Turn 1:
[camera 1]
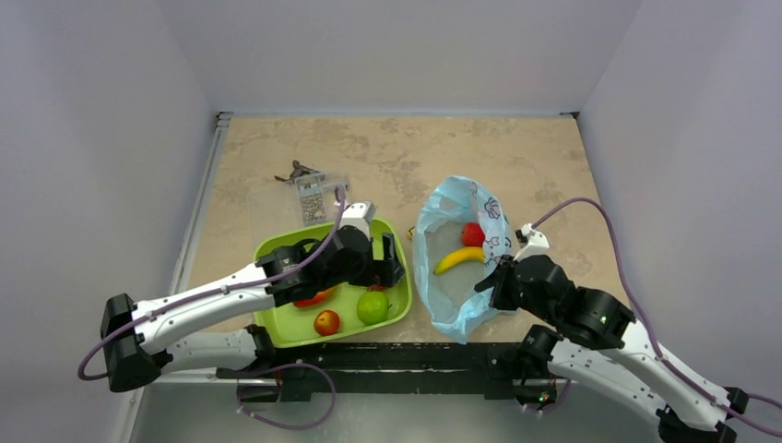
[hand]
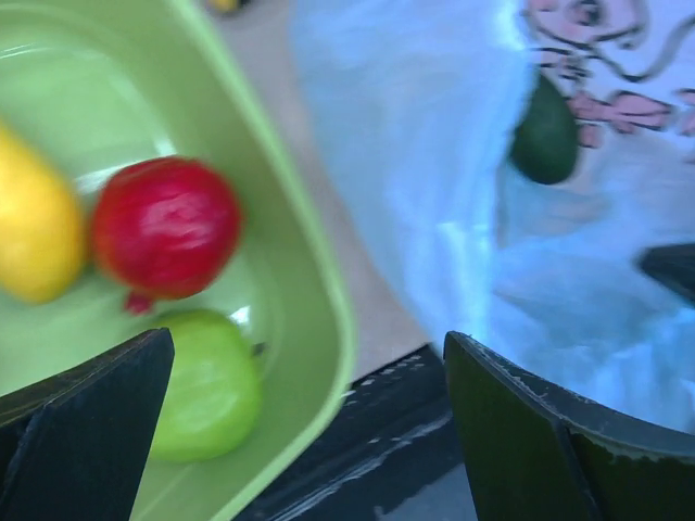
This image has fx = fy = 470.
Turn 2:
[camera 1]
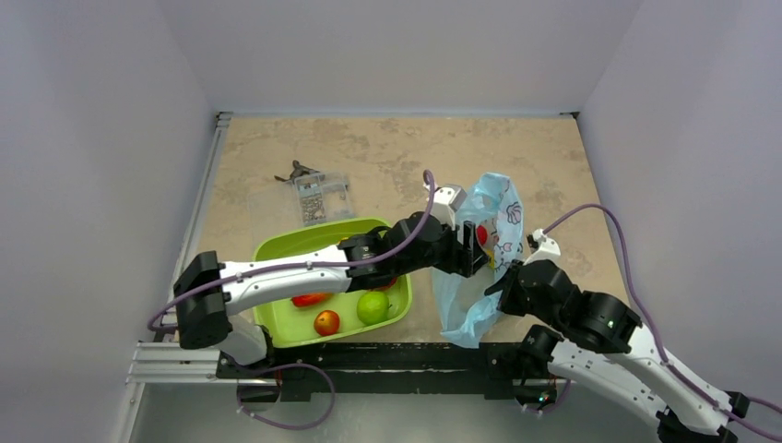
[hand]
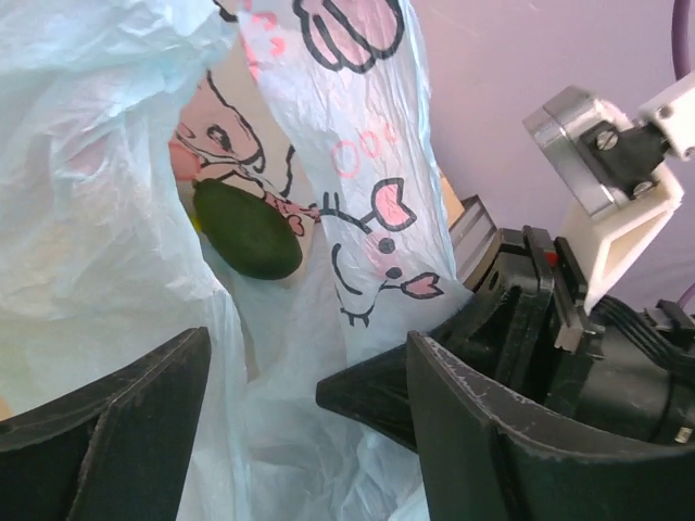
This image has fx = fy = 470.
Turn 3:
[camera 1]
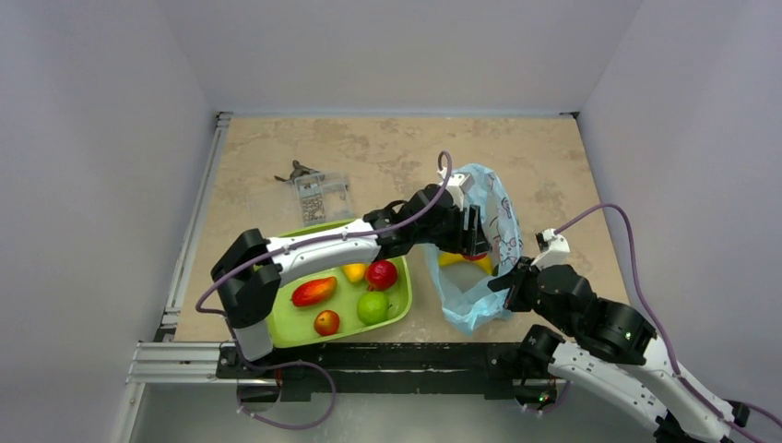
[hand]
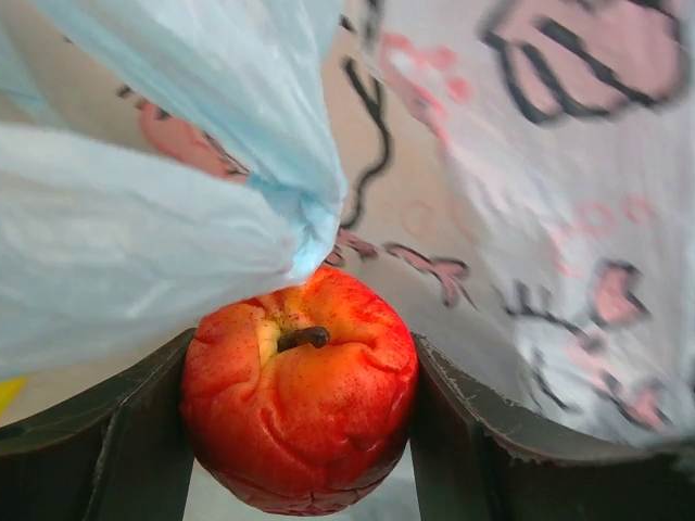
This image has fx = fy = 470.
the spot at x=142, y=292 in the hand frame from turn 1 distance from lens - 22 cm
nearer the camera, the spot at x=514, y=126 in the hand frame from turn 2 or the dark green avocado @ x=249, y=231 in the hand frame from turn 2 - the dark green avocado @ x=249, y=231 in the hand frame from turn 2
